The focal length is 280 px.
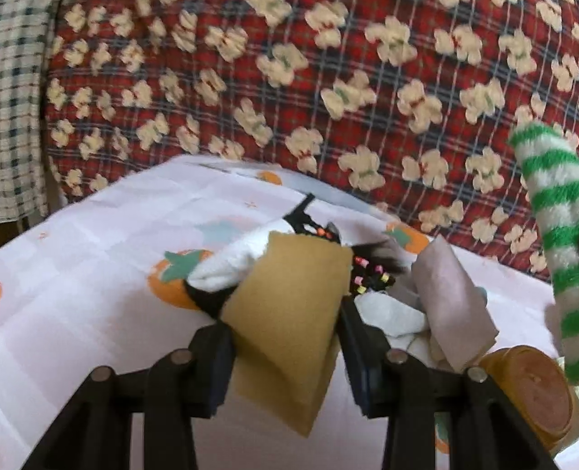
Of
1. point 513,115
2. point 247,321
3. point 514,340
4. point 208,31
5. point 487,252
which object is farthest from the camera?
point 487,252

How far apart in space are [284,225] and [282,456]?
19.3 centimetres

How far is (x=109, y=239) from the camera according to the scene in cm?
24.3

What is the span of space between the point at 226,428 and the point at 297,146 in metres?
0.39

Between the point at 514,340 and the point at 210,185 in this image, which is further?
the point at 210,185

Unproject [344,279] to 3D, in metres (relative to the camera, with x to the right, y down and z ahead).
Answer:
(0.025, 0.020, 0.121)

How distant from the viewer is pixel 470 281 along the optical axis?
187 millimetres

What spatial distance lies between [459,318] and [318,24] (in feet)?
1.30

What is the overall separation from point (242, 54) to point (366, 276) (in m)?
0.37

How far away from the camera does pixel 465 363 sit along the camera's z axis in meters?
0.15

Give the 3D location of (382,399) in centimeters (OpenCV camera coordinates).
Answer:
(2.6, 4.6, 6.4)

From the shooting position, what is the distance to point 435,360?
18.0 cm

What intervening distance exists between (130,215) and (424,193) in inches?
16.39

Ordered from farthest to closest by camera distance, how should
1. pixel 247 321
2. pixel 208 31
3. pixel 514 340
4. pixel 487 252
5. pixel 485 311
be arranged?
pixel 487 252, pixel 208 31, pixel 514 340, pixel 485 311, pixel 247 321

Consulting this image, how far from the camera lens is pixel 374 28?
29.4cm

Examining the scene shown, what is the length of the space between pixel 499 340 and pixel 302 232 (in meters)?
0.27

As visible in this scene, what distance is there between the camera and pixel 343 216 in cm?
42.4

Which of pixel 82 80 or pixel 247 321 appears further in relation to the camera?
pixel 82 80

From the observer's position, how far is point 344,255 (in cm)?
13.1

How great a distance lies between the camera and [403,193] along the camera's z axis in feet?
1.34

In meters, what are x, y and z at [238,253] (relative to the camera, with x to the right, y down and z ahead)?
(-0.038, 0.014, 0.203)

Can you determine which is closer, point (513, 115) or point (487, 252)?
point (513, 115)

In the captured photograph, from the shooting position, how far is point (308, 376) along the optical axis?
9.1 cm
